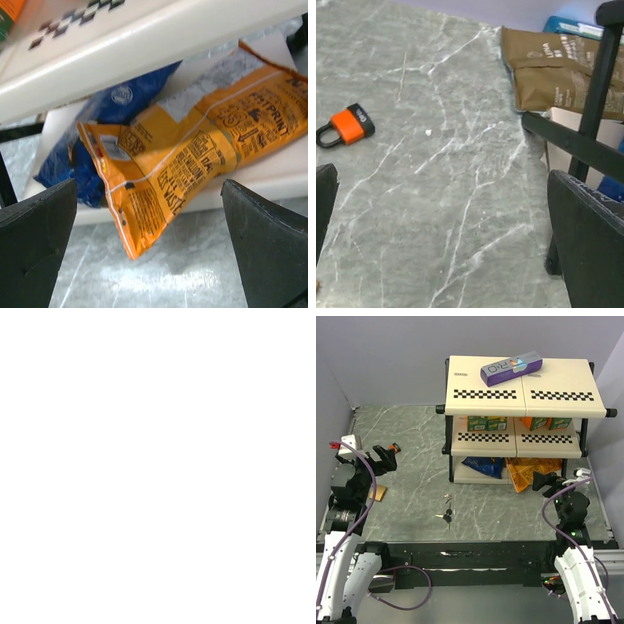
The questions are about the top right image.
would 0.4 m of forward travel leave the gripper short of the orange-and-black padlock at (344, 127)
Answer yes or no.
No
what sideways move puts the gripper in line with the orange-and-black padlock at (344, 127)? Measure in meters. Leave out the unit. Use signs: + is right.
-0.137
